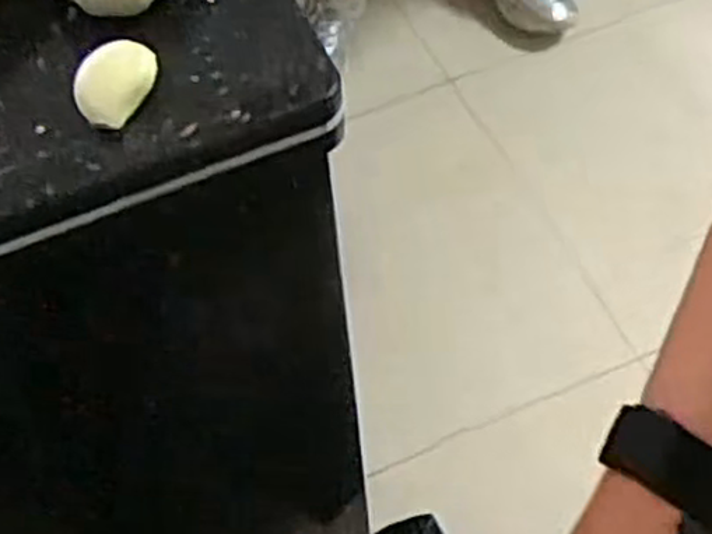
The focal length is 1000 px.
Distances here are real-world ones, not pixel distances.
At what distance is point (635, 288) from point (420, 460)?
0.396 meters

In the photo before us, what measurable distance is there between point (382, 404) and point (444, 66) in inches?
23.33

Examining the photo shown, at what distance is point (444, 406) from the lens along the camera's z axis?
1222 millimetres

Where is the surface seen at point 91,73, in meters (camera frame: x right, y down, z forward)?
(-0.099, -0.073, 0.375)

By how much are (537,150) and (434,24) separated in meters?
0.266

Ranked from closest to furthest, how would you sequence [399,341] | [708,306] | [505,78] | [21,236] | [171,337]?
[708,306] → [21,236] → [171,337] → [399,341] → [505,78]

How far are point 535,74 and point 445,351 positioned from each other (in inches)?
20.27

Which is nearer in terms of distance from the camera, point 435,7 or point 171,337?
point 171,337

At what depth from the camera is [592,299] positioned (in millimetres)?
1332

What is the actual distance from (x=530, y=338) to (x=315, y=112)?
0.951 m

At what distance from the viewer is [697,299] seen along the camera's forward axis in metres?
0.317

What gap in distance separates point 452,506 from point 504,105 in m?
0.631

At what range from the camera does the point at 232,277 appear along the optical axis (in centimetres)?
88.1

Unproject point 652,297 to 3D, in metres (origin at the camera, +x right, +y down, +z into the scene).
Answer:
(0.398, 0.040, 1.353)

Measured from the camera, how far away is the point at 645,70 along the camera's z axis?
1569 millimetres

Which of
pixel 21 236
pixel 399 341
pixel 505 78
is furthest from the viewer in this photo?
pixel 505 78

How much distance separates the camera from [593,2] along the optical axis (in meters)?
1.576

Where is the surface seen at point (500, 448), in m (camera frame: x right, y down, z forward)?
(0.175, 0.220, 1.222)

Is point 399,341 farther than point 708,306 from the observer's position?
Yes

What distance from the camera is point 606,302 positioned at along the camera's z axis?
1.337 m

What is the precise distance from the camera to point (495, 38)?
155.2cm

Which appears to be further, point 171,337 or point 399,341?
point 399,341

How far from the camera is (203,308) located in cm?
88.8
